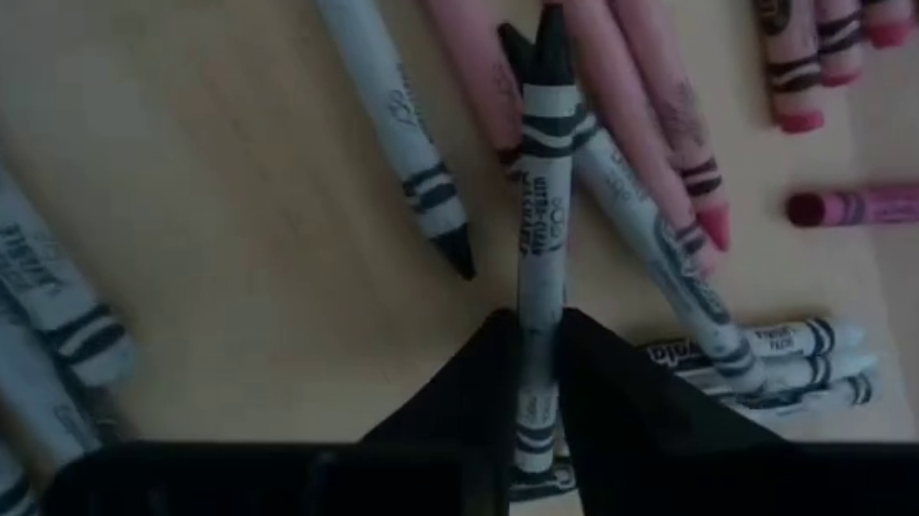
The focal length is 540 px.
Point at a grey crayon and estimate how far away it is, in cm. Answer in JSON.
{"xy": [551, 90], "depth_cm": 8.4}
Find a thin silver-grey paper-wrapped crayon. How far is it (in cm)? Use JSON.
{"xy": [4, 228], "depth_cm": 7.6}
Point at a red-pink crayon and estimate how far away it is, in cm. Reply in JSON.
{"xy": [651, 57], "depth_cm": 9.8}
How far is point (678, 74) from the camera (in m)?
0.101
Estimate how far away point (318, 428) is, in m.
0.104
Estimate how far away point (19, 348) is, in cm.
8.1
